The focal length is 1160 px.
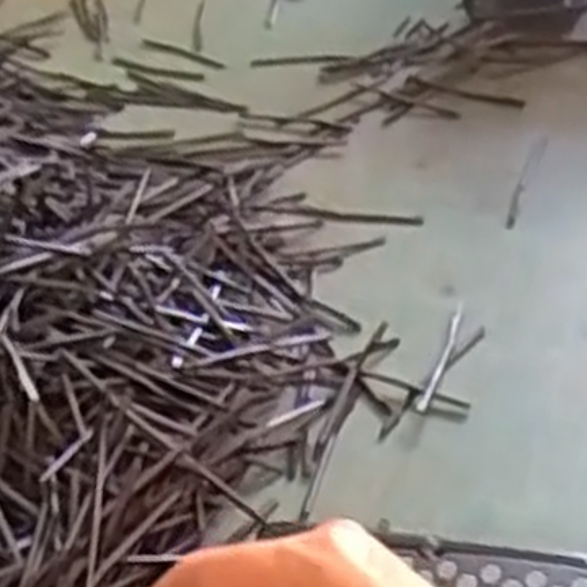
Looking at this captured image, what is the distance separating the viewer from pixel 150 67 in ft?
3.259

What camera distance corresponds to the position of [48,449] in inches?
23.65

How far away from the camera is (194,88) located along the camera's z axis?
37.63 inches

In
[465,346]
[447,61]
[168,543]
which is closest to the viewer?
[168,543]

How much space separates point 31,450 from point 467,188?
13.68 inches

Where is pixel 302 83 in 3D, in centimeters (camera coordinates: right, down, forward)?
(0.8, -17.0, 93.3)

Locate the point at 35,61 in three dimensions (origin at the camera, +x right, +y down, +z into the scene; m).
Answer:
(-0.223, -0.203, 1.023)

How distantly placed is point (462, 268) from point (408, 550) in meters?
0.289

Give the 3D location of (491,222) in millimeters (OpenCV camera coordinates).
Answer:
(132, -47, 759)

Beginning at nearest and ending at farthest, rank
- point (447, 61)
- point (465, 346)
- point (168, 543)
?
point (168, 543) → point (465, 346) → point (447, 61)

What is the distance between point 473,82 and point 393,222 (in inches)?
7.30

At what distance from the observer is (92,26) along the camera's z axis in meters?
1.074

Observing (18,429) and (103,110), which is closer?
(18,429)

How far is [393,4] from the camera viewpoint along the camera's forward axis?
1.009 metres

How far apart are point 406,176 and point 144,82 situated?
0.914 ft

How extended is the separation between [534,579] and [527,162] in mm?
408

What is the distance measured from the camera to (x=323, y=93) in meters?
0.908

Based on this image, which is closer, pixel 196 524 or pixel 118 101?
pixel 196 524

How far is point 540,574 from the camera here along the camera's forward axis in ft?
1.458

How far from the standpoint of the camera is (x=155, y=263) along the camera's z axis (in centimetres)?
68.9

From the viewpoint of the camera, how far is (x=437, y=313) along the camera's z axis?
689mm

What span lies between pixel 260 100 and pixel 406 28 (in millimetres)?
152
